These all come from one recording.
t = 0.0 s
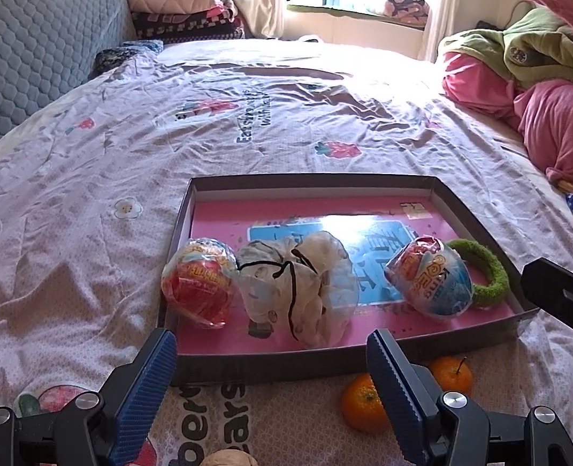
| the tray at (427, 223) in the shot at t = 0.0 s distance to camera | 35.0 centimetres. |
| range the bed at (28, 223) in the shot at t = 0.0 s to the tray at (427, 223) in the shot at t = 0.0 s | 46.1 centimetres. |
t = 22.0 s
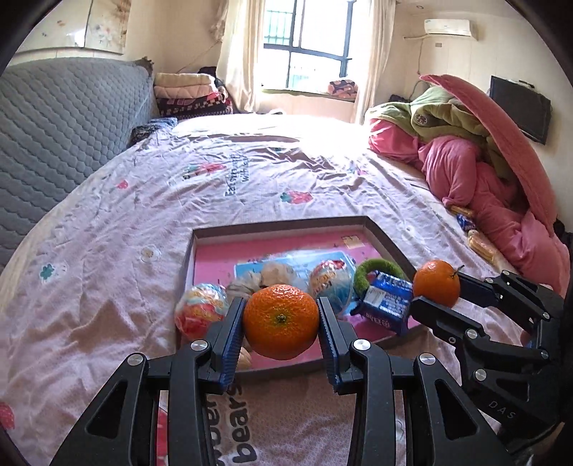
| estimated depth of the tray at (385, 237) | 33.2 centimetres. |
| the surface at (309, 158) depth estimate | 65.5 centimetres. |
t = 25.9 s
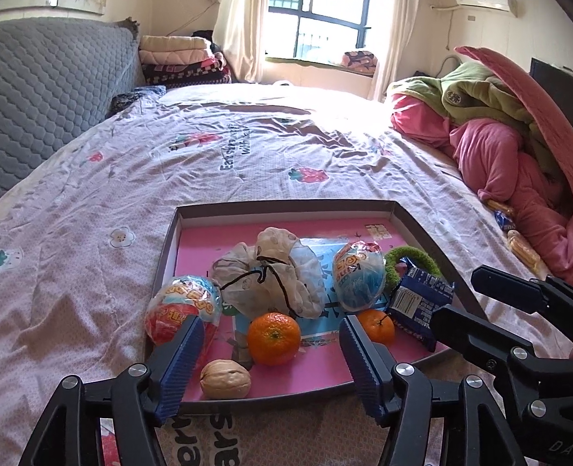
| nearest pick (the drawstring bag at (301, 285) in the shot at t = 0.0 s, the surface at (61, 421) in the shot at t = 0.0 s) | The surface at (61, 421) in the shot at t = 0.0 s. |
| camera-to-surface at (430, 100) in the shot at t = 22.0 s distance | 63.4 centimetres. |
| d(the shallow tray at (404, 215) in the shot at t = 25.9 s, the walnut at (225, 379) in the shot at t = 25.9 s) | 30.2 centimetres. |
